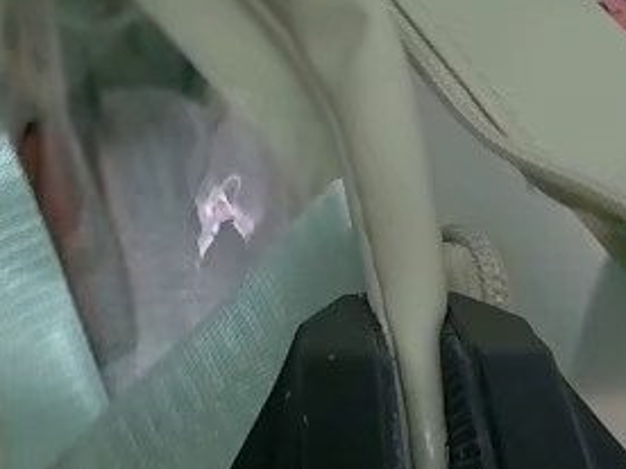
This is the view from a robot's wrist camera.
Operator: Report the depth value at pixel x=209, y=189.
Robot: About 16.7 centimetres from the camera.
Operator: Please report the distance between the lens and pixel x=277, y=146.
Robot: Approximately 11.8 centimetres.
Operator: Which one's nearer, pixel x=368, y=137 or pixel x=55, y=399?
Robot: It's pixel x=368, y=137.
